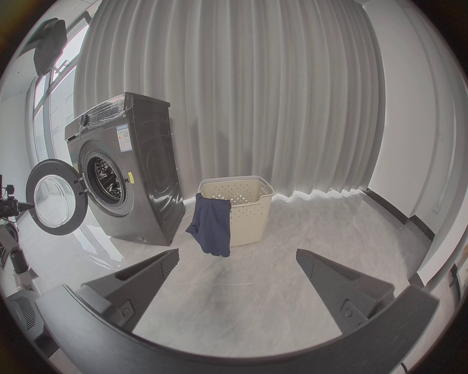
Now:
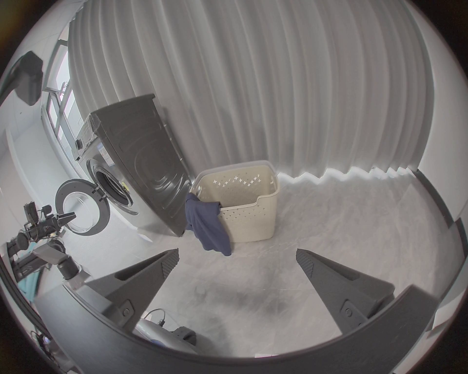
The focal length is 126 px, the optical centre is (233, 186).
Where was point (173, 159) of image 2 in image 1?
[172, 166]
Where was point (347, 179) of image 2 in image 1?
[310, 199]
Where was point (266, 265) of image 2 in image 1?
[261, 262]
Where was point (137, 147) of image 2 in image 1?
[151, 144]
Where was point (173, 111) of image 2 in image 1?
[177, 124]
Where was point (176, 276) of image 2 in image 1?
[169, 285]
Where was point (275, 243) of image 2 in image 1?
[264, 244]
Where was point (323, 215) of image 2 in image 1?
[297, 222]
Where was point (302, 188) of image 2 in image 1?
[277, 204]
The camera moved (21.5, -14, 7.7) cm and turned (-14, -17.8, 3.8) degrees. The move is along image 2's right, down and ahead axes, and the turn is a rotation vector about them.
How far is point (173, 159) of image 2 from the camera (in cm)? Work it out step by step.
Same point in image 1: (172, 166)
Lens distortion: small
Corrected for the turn = (172, 166) rotated by (14, 17.8, -3.8) degrees = (211, 139)
Parallax in x = 211 - 173 = 38 px
Pixels from centre = 211 - 233 = -22 px
Depth = (focal length * move right - pixels from centre * move ahead) / parallax = (126 * 21.5 - (-22) * 7.7) / 38 = (2709 - (-169.4)) / 38 = 2878.4 / 38 = 75.7 cm
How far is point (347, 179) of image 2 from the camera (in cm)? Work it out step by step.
Same point in image 1: (310, 199)
Lens distortion: too large to triangulate
Depth: about 80.9 cm
